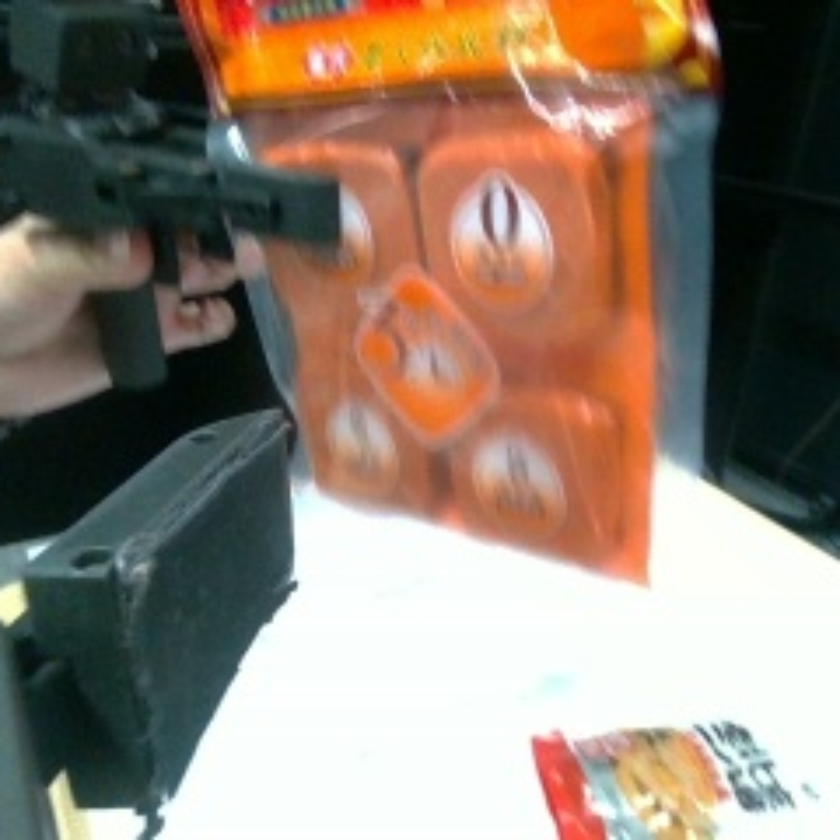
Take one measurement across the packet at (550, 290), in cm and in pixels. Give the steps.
Real size ≈ 15.8 cm
Edge pixels: (271, 290), (708, 290)
Apparent size = 708 - 271 = 437 px
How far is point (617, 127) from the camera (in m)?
0.208
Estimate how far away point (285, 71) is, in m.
0.243
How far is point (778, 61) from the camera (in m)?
1.527
